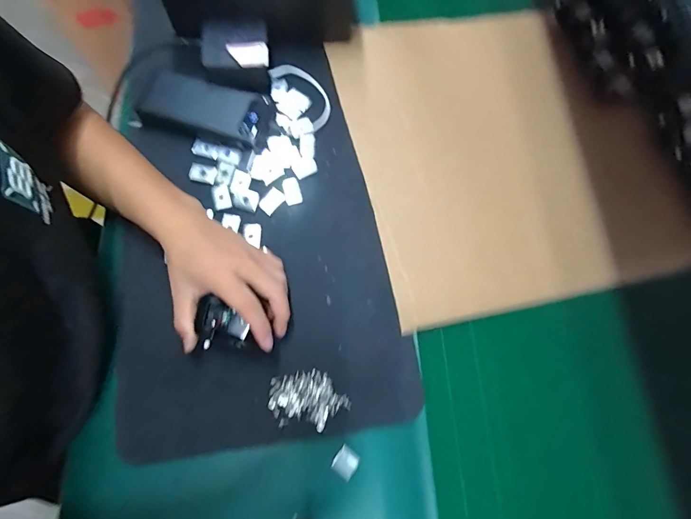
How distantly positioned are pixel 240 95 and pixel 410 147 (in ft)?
0.72

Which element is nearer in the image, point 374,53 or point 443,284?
point 443,284

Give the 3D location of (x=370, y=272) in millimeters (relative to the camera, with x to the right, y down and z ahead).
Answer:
(28, 15, 408)

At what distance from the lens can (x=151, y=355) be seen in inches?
14.57

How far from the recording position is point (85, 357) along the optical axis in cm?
33.5

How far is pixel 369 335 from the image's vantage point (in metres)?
0.38

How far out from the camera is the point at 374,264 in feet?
1.35

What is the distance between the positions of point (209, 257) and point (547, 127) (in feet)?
1.46

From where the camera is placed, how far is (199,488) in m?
0.34

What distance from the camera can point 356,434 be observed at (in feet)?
1.18

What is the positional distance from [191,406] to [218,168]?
26.4cm

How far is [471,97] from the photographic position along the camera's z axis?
495 millimetres

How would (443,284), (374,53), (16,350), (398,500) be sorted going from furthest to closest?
(374,53) → (443,284) → (398,500) → (16,350)

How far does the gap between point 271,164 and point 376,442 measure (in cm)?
32.7

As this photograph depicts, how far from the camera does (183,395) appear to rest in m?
0.36

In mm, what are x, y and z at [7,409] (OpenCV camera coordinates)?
(-234, 104, 251)

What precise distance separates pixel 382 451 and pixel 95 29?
3.997 feet

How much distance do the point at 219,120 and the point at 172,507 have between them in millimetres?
405

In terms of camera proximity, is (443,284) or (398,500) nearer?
(398,500)

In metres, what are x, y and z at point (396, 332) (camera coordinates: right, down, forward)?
(0.054, 0.077, 0.387)

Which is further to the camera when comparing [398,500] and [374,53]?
[374,53]

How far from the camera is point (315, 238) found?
419 mm

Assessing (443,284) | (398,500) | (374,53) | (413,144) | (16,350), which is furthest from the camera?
(374,53)
